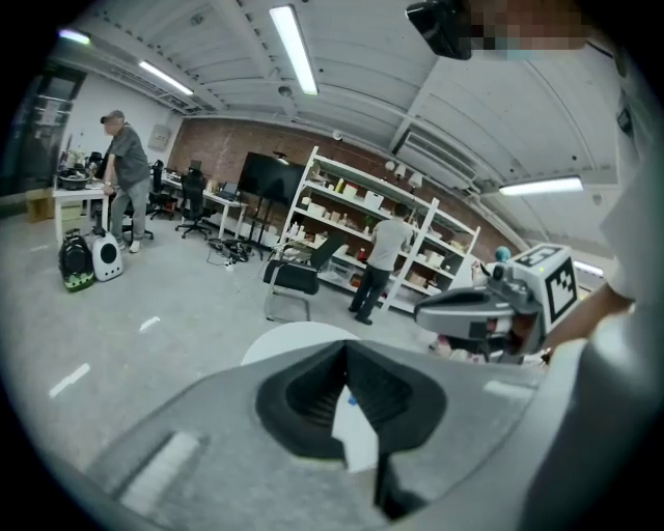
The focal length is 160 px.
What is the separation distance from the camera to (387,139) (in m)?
2.454

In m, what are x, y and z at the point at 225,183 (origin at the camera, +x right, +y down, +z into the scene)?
(-2.337, -1.696, 2.682)

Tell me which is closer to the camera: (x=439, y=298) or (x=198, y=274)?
(x=439, y=298)

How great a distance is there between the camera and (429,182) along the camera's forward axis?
2729mm

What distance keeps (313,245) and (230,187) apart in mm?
2223

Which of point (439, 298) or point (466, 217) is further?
point (466, 217)

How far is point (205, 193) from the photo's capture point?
2409 mm

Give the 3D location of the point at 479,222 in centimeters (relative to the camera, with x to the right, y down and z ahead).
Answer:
(327.7, -94.2, 279.7)

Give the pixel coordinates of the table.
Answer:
(281,339)

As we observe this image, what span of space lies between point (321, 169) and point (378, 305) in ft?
8.995

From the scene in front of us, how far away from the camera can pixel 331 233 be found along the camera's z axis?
277.4 cm

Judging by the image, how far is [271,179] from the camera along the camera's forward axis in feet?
8.143

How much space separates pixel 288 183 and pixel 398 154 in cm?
207.6

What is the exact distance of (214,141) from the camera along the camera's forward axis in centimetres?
272.5

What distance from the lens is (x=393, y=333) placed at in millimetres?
2070

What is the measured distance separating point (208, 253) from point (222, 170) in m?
2.335

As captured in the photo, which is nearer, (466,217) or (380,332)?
(380,332)

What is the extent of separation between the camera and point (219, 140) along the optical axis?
272.3 cm
